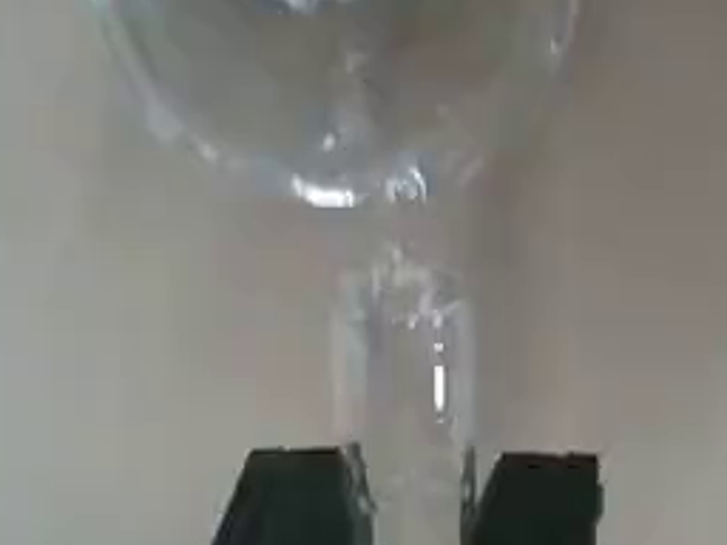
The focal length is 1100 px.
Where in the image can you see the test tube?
[407, 395]

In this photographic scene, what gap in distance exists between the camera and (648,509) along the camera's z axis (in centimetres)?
37.3

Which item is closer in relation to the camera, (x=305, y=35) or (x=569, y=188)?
(x=305, y=35)

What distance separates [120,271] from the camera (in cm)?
31.0

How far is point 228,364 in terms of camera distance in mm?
329

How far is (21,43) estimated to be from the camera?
273 mm

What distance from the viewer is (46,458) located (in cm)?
34.4

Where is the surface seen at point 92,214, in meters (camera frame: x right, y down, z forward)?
(-0.071, -0.016, 0.300)

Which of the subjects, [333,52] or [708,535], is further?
[708,535]

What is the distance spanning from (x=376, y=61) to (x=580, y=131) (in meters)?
0.062

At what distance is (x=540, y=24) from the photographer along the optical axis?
0.271 m

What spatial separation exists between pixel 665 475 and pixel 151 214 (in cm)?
18.9

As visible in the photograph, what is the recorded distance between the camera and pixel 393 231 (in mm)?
308

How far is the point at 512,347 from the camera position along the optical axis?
33.3cm

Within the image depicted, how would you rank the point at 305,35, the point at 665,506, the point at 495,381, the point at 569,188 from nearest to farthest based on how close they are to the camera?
the point at 305,35 → the point at 569,188 → the point at 495,381 → the point at 665,506

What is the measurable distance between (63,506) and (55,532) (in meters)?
0.011

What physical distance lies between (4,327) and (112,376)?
33mm

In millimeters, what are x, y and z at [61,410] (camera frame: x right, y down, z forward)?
(-86, 39, 334)
